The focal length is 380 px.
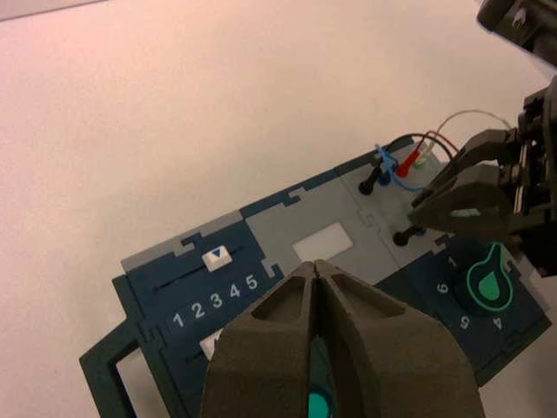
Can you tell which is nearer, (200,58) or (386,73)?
(200,58)

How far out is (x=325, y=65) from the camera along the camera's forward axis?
1.749 feet

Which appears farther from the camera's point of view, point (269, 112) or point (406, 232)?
point (269, 112)

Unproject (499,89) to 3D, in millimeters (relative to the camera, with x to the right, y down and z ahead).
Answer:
(348, -188, 578)

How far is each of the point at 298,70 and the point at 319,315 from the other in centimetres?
45.6

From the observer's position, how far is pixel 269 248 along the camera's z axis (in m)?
0.310

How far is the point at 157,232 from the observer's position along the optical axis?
0.391 meters

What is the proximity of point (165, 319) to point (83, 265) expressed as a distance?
14.2cm

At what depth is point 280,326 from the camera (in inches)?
3.35

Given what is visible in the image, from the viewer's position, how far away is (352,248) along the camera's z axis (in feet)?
1.062

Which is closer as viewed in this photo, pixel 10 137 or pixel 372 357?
pixel 372 357

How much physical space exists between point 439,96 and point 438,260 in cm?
31.7

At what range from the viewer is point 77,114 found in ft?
1.417

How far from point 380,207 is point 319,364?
14.8cm

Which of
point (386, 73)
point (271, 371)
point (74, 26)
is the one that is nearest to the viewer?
point (271, 371)

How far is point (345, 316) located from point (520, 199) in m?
0.163

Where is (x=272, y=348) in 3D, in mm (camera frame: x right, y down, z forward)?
(-1, 28, 75)

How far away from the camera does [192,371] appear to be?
0.263m

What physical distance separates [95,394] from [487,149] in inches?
12.11

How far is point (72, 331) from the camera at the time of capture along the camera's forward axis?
1.116 ft

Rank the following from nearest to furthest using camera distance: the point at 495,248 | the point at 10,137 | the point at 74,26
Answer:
the point at 495,248 → the point at 10,137 → the point at 74,26

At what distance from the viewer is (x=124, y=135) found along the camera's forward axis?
43.1 centimetres

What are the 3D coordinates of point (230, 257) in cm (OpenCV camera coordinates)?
(-3.7, 3.7, 29.1)
